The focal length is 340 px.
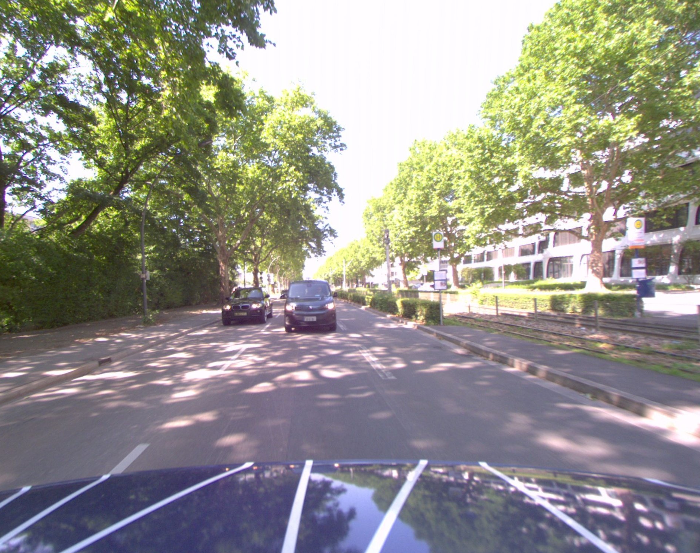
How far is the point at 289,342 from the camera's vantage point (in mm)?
10034

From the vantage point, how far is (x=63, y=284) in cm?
1304

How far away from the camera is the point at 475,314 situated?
1744 cm

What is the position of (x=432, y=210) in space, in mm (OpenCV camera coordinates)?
(10425, -8655, 46606)

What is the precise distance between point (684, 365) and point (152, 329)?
15814 millimetres

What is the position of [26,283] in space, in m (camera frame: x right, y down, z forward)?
(-12.11, 0.26, 11.23)

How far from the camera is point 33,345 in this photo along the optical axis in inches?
370

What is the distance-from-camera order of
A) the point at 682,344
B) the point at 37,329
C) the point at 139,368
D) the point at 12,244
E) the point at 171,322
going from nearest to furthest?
1. the point at 139,368
2. the point at 682,344
3. the point at 12,244
4. the point at 37,329
5. the point at 171,322

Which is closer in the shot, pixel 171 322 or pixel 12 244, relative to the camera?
pixel 12 244

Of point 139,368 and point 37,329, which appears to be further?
point 37,329

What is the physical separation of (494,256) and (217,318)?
71734 millimetres

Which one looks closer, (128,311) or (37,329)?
(37,329)

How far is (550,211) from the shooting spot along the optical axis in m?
33.1

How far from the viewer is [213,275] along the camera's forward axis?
3568 cm

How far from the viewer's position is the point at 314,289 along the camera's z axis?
12.6 metres

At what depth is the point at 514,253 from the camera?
2816 inches

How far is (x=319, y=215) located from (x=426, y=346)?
4174 centimetres

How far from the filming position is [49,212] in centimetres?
1415

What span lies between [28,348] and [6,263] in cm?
398

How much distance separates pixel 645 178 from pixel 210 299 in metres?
38.0

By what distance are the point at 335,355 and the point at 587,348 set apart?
5987mm

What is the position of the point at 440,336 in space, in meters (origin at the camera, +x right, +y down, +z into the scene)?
(2.59, 1.80, 10.38)

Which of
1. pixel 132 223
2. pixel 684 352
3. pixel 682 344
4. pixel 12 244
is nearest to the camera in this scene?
pixel 684 352
